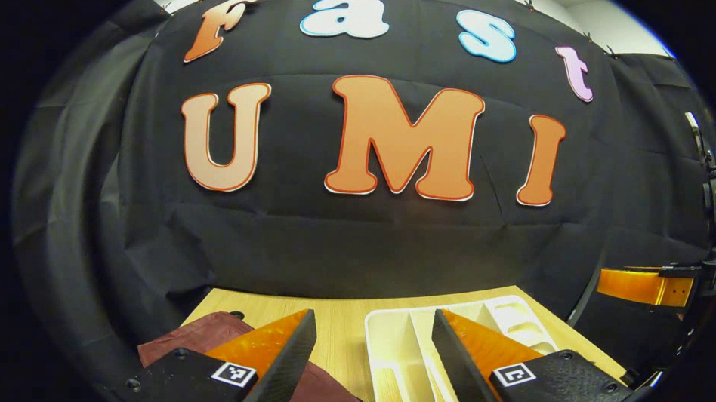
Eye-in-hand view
What depth would a depth sensor at the camera report for the wooden table at (341, 340)? Round it.
~15 inches

Along the viewing direction, how far away is the point at (454, 113)? Round it.
~16 inches

Check if the point at (378, 89) is closer to camera than the point at (426, 278). Write 1 for yes and 0 for no.
1

So which is further, the point at (202, 175) or the point at (400, 282)?
The point at (400, 282)

